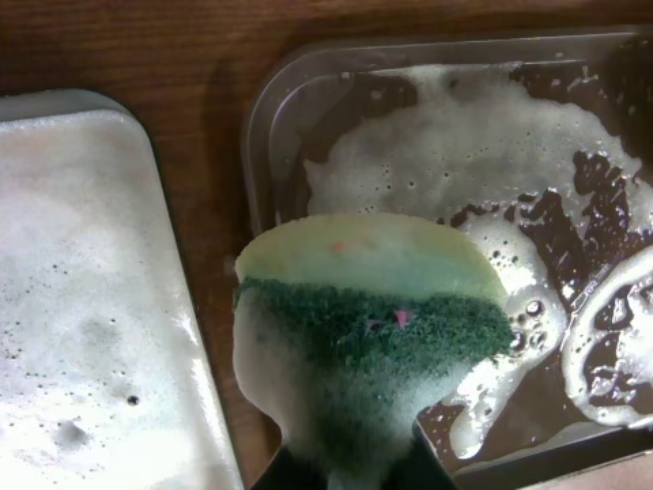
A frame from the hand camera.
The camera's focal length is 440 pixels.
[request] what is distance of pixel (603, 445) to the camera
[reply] 12.9 inches
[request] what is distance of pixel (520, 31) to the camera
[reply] 8.9 inches
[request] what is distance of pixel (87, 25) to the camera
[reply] 7.7 inches
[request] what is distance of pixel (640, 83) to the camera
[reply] 9.7 inches
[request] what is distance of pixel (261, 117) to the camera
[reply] 8.5 inches
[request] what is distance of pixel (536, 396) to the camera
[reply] 11.9 inches
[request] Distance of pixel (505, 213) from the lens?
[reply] 10.0 inches
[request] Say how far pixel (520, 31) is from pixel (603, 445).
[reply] 12.2 inches
